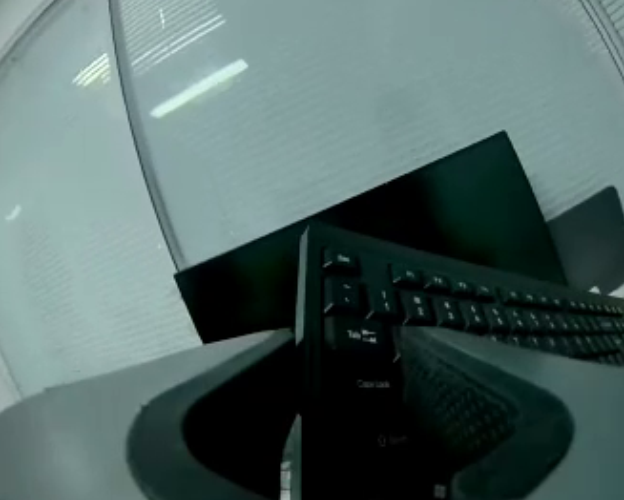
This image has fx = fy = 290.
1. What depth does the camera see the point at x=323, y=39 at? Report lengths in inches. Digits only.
21.7
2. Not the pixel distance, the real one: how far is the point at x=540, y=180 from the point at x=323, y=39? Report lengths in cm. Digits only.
60.8
